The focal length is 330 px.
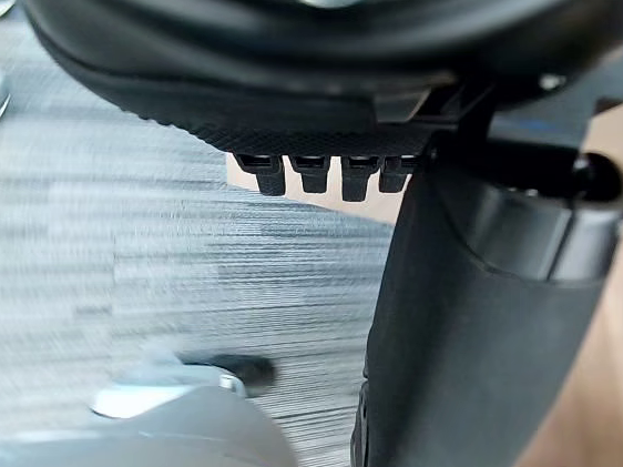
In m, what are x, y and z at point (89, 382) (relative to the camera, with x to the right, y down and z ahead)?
(-0.324, 0.219, 0.505)

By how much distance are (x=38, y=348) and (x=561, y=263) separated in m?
0.649

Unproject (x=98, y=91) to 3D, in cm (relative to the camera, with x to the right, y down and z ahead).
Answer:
(-3.5, -2.3, 5.9)

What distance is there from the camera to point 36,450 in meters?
0.081

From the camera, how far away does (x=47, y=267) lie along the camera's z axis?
21.07 inches

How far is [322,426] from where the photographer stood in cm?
55.6

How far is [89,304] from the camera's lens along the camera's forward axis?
533 millimetres

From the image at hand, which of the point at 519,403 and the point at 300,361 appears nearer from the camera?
the point at 519,403

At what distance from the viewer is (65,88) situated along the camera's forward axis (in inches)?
24.40

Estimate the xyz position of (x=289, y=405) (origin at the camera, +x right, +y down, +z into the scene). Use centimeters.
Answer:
(-3.6, 29.2, 55.5)

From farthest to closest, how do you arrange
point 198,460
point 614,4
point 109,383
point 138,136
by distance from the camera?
point 138,136 → point 109,383 → point 198,460 → point 614,4

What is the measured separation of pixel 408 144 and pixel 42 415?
63.5 centimetres

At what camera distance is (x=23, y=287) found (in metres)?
0.521

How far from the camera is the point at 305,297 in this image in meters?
0.610

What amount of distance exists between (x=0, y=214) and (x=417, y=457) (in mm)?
689

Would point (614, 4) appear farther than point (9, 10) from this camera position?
No

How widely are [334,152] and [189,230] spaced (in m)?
0.559

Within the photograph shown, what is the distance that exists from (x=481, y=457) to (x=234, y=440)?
12.5 centimetres

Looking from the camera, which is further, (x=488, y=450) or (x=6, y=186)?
(x=6, y=186)

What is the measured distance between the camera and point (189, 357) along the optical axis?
542 millimetres

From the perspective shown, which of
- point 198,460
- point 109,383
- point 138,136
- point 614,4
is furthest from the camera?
point 138,136

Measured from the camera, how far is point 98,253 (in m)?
0.556

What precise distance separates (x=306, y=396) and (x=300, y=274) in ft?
0.701
